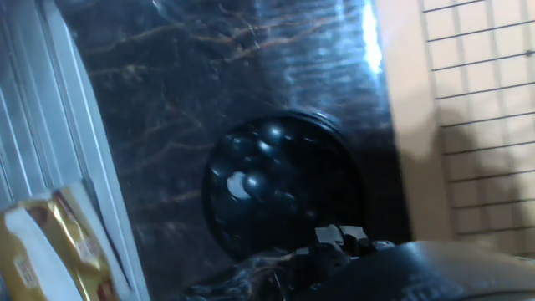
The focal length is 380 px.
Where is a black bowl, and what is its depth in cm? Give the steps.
Pixel: (282, 183)
Edge pixels: (204, 209), (354, 157)
Size in the image = √((354 − 204)² + (209 − 157)²) = 159 px
Physical size ≈ 12.1 cm
Depth = focal length × physical size ÷ size in the image = 380 × 12.1 ÷ 159 = 28.9 cm
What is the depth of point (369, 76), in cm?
30.9
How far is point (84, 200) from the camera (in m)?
0.356
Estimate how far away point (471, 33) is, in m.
0.291
